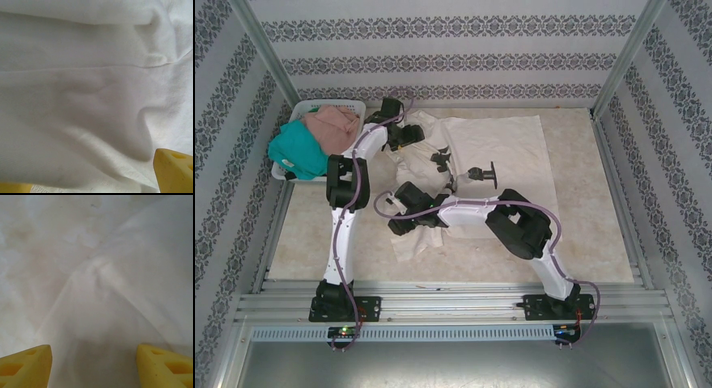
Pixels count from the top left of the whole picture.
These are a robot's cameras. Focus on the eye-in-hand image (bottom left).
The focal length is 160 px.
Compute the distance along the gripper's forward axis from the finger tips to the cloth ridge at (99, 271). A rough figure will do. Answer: Still 0.04 meters.
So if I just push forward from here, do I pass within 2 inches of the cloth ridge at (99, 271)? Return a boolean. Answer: true
